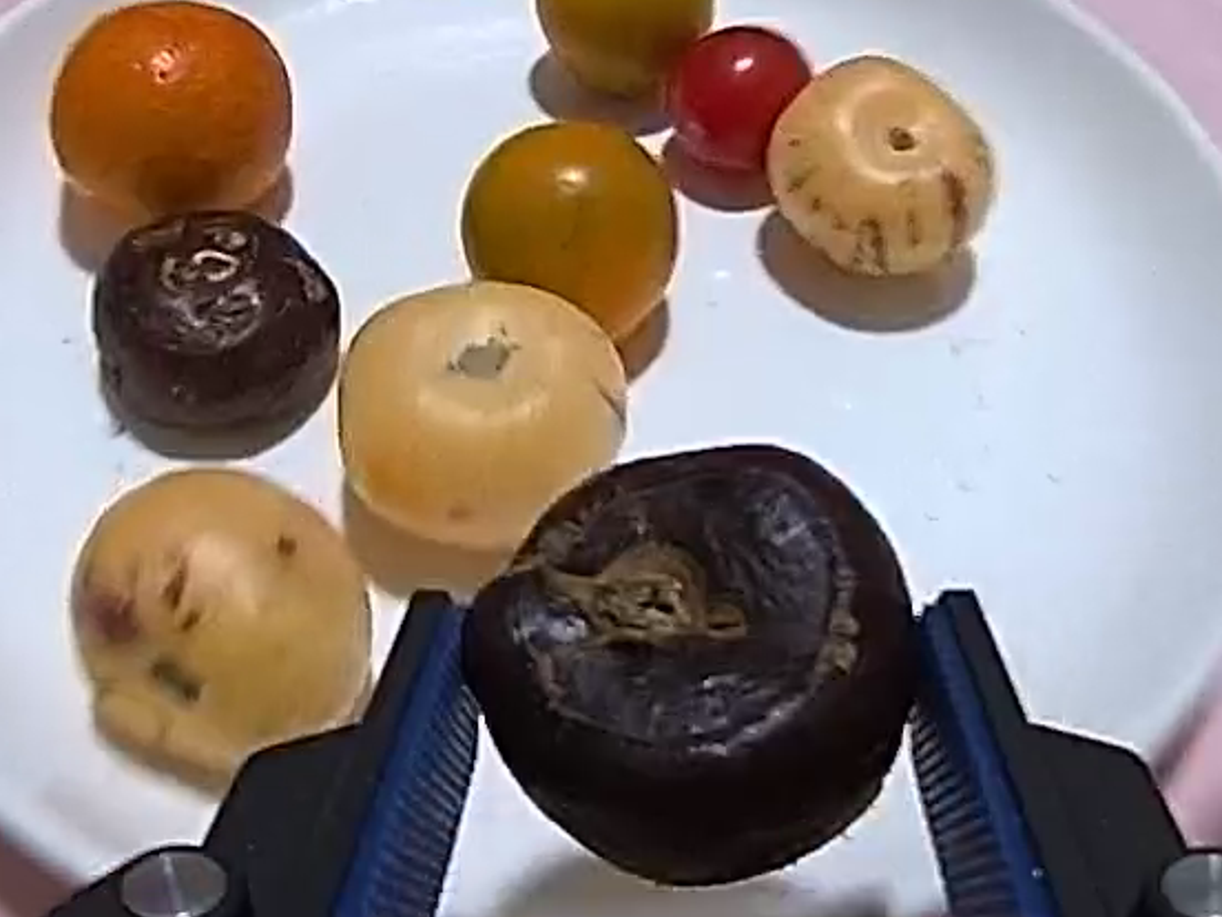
Q: Quick check: width of the dark purple fruit at 694,661? [mm]
A: 38
Q: What's the 3D distance the dark purple fruit at 694,661 to the white plate at 1110,368? [mm]
A: 152
Q: Let me know the depth of the dark purple fruit at 694,661. [mm]
A: 110
